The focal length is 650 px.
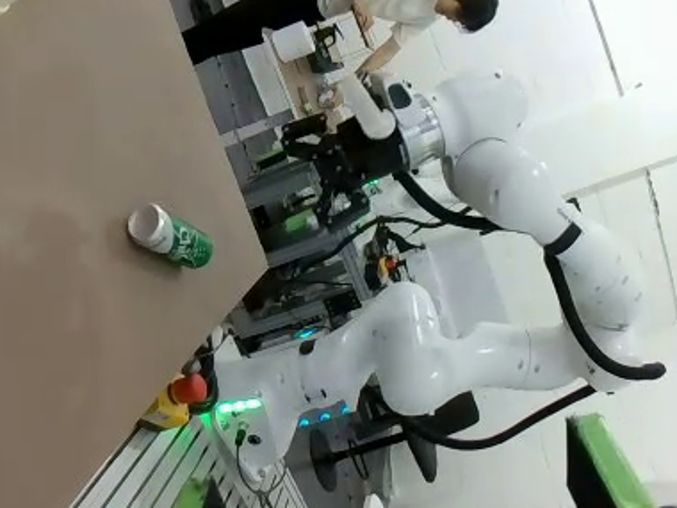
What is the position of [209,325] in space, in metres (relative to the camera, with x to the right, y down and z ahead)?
(-0.177, 0.097, 0.868)

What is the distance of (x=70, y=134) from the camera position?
2.191 feet

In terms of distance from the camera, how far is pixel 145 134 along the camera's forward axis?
2.791 feet

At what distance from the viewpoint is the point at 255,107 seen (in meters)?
4.27

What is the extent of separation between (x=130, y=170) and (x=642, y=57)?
3.91 m

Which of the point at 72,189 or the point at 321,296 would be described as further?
the point at 321,296

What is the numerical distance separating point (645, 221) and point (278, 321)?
8.872 ft

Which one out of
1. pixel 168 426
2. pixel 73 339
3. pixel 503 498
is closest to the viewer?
pixel 73 339

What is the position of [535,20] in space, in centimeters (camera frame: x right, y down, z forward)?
(126.8, -151.7, 386.6)

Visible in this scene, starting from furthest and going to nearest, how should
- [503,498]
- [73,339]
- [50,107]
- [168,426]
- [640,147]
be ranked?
[640,147], [503,498], [168,426], [50,107], [73,339]

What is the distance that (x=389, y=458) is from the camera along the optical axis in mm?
4193

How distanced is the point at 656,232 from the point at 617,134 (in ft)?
2.48

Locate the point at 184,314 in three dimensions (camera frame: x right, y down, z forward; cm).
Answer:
(-19.8, 7.8, 81.2)

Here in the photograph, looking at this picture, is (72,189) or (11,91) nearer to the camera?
(11,91)

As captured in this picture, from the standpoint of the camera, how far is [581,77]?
392.8 cm

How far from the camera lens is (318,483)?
3.48 metres

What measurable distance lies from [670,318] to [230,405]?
4.21 m

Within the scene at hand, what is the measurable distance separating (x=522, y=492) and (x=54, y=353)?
136.30 inches

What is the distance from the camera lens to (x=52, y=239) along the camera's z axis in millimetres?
586

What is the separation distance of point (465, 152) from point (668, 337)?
409.1 cm

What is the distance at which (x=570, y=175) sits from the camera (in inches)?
165.68

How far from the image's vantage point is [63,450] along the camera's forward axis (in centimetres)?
50.7

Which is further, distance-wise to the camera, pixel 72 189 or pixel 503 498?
pixel 503 498
